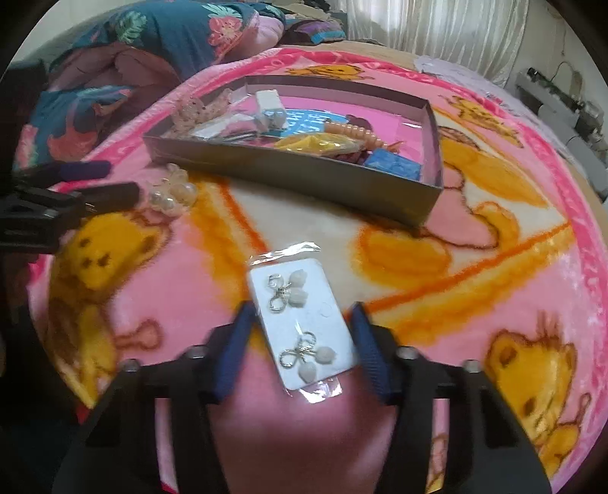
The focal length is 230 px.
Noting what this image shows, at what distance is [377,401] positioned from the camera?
3.61 inches

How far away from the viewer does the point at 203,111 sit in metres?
0.236

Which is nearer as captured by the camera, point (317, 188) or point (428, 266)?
point (428, 266)

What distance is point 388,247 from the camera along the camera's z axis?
14.9 cm

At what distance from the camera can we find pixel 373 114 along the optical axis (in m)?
0.272

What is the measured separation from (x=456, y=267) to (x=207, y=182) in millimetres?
214

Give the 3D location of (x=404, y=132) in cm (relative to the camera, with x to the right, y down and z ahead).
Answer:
(12.8, -14.7, 24.6)

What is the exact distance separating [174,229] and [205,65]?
517 mm

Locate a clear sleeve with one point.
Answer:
[301, 313]

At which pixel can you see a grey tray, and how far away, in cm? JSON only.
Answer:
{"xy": [304, 178], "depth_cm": 16.4}

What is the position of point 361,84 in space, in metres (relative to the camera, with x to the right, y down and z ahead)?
(0.087, -0.240, 0.268)

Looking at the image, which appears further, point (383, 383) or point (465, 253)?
point (465, 253)

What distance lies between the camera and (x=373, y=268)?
13.8 centimetres

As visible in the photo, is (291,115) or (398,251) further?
(291,115)

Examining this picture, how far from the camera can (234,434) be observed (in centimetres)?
8.3

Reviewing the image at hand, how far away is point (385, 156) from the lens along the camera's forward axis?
6.54 inches

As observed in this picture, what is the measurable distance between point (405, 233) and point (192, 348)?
15.0 cm

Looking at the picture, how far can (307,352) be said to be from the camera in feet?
0.332

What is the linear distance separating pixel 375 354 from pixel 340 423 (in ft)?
0.143
